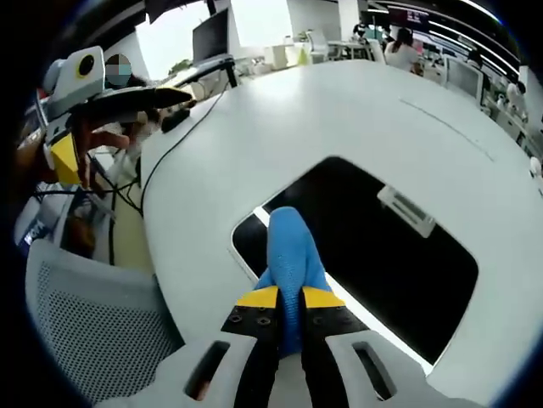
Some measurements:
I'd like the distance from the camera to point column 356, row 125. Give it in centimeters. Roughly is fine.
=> It's 25cm away.
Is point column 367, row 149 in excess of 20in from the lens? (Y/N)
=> N
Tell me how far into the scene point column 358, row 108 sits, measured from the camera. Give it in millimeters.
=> It's about 291mm away.
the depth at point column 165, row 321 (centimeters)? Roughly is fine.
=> Close to 13cm.
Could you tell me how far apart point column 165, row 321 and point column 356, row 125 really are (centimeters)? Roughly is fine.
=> It's about 37cm.
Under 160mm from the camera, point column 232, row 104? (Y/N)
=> N
